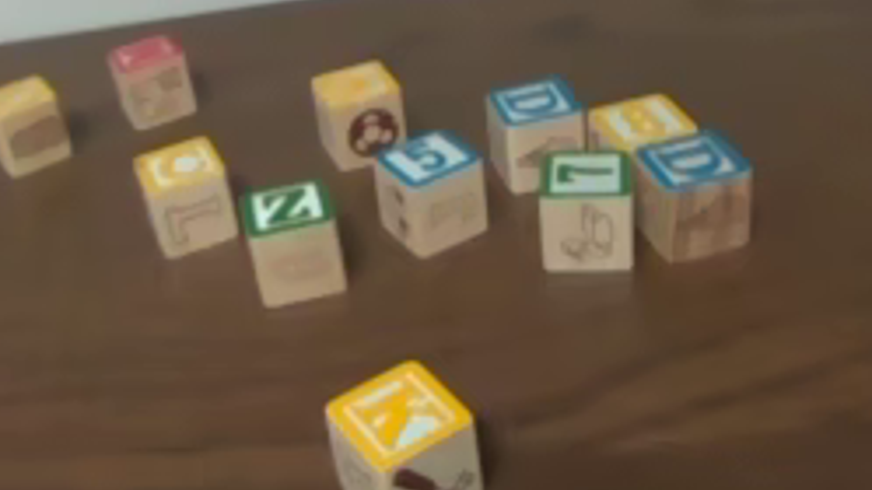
- Hey, how wide's the cube located at column 292, row 236 in cm?
- About 2.9 centimeters.
